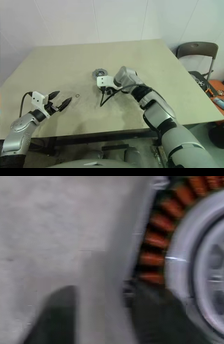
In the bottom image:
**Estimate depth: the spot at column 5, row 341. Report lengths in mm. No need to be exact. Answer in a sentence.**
The camera is separated from the spot at column 5, row 341 by 113 millimeters.

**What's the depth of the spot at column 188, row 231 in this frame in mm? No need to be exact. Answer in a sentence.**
The camera sees the spot at column 188, row 231 at a depth of 113 millimeters.

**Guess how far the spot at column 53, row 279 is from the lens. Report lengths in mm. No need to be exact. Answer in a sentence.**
In this image, the depth of the spot at column 53, row 279 is roughly 119 millimeters.

